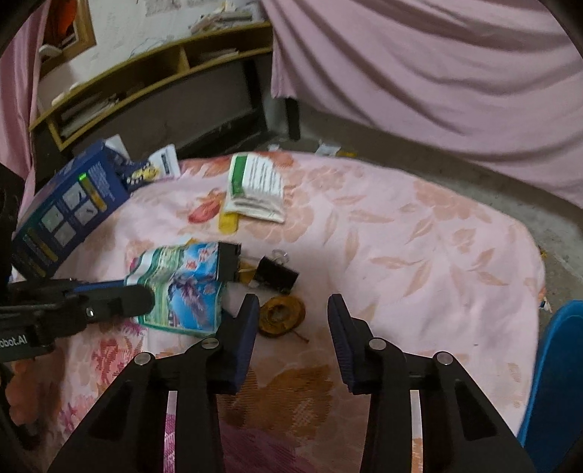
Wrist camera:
(1) What's the spatial distance between the spot at pixel x=421, y=338 and the brown coil near x=282, y=314? (Unit: inches)
Solution: 3.3 inches
(2) How far does the camera sit from the spot at pixel x=380, y=283? (Unit: inches)
Solution: 5.5 inches
(3) The brown coil near x=282, y=314 vs the spot at pixel x=254, y=225: is the first one farther from the camera? (yes/no)
Solution: No
(4) What's the distance to the spot at pixel x=414, y=194 from the camera position? (Unit: inches)
Solution: 6.7 inches
(5) Camera distance of the spot at pixel x=448, y=236? (Unit: inches)
Solution: 5.6 inches
(6) how far the spot at pixel x=448, y=236 from the spot at pixel x=380, y=283
(Unit: inches)
Solution: 2.7 inches
(7) How far away from the viewer does the spot at pixel x=421, y=338 sit? (Unit: inches)
Solution: 4.2 inches
